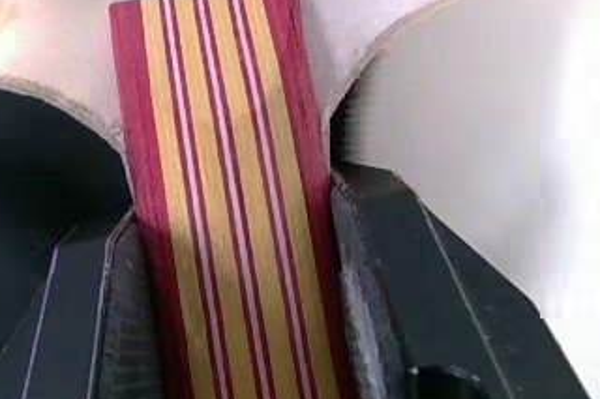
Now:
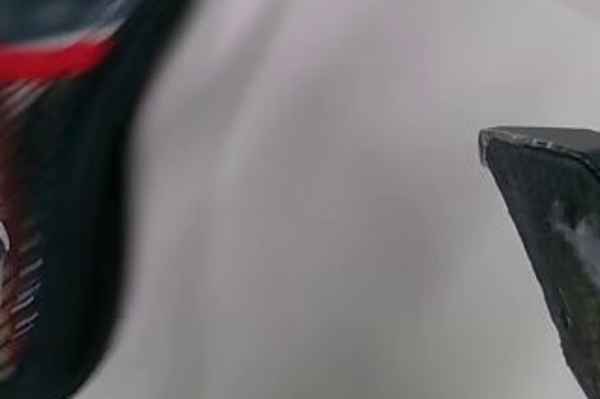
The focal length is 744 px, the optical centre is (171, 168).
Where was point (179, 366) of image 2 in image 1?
out of view
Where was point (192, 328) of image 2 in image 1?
out of view
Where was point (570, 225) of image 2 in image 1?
on the gripper
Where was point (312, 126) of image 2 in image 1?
out of view
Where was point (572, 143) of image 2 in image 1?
on the gripper
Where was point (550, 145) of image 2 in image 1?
on the gripper
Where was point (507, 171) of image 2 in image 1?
on the gripper
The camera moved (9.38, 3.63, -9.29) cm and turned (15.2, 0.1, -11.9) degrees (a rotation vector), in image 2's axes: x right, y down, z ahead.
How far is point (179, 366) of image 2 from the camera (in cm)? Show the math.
Same point in image 1: out of view, so can't triangulate
Depth ≈ 20.5 cm
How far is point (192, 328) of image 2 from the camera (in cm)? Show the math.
Same point in image 1: out of view, so can't triangulate
Depth ≈ 20.9 cm
